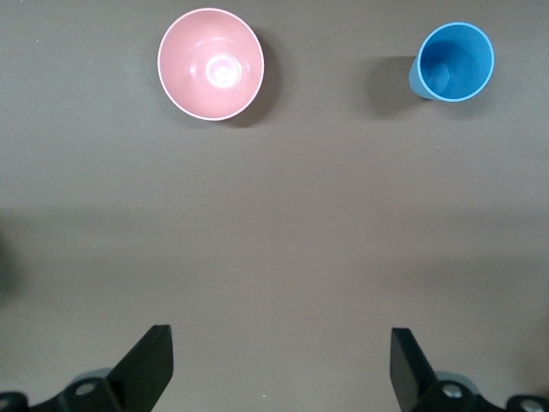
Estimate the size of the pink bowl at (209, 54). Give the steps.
Actual size ≈ 13.5 cm
Opposite edges: (162, 39), (259, 88)
Apparent size = √((259 − 162)² + (88 − 39)²) = 109 px
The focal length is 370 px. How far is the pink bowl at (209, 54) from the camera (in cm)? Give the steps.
Distance = focal length × actual size / apparent size = 370 × 13.5 / 109 = 45.8 cm
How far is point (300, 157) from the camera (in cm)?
52.8
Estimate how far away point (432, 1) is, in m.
0.485
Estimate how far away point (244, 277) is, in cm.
56.2
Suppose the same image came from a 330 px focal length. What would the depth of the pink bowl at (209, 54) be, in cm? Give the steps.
Distance = focal length × actual size / apparent size = 330 × 13.5 / 109 = 40.9 cm
